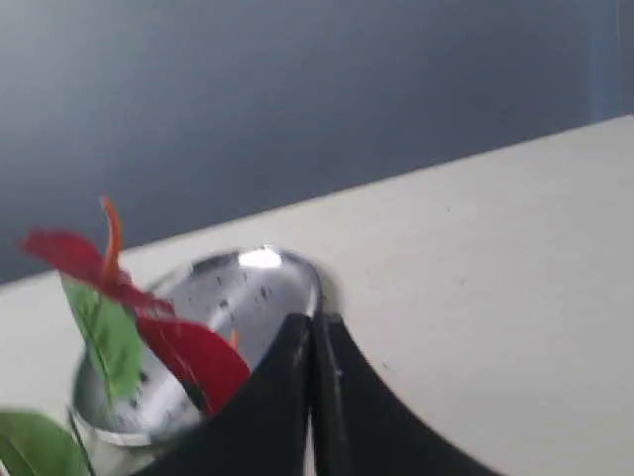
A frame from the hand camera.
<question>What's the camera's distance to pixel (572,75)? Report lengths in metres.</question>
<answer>Approx. 0.943 m.</answer>
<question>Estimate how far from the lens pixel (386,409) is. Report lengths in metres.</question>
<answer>Approx. 0.076 m.</answer>
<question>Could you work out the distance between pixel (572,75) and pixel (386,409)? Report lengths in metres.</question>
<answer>Approx. 1.035 m.</answer>
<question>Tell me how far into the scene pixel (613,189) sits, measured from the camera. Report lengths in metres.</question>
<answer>Approx. 0.509 m.</answer>
